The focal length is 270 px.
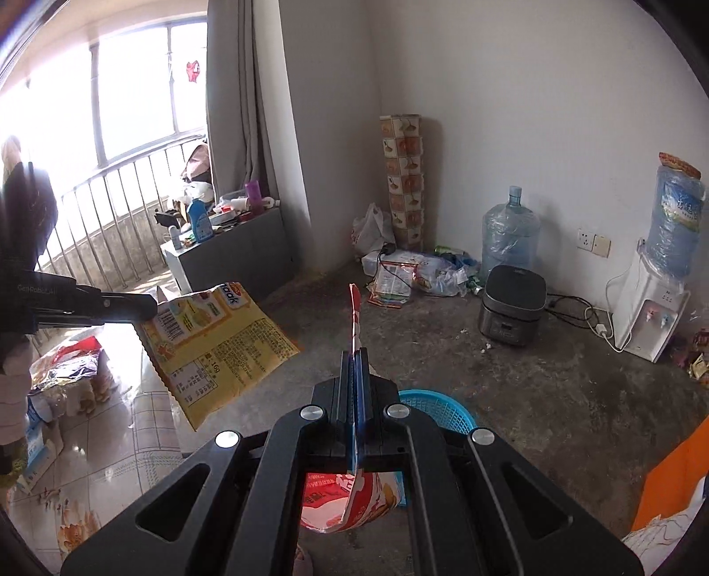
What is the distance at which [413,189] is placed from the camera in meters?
1.314

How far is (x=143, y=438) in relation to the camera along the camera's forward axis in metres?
0.211

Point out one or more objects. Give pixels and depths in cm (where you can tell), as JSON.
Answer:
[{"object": "red-and-white snack bag", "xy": [354, 310]}, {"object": "grey cabinet", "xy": [230, 257], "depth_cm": 112.7}]

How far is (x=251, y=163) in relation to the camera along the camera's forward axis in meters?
1.321

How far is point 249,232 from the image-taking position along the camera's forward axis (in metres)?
1.172

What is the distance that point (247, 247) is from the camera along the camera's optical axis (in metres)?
1.185

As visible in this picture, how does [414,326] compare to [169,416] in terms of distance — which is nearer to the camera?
[169,416]

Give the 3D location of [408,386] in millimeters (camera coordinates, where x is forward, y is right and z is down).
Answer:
(805, 178, 290)

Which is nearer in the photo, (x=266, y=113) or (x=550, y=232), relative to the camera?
(x=550, y=232)

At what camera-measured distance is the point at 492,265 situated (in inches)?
42.61

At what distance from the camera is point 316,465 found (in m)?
0.067

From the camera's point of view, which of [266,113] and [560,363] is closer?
[560,363]

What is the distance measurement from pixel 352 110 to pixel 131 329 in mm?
1382

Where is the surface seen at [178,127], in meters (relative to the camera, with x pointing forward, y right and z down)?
(1.802, -1.607, -1.532)

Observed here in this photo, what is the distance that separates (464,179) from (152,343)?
4.648 feet

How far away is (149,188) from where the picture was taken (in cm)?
171.0

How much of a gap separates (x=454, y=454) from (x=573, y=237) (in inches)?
52.23

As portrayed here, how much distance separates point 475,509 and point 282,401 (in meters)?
0.853
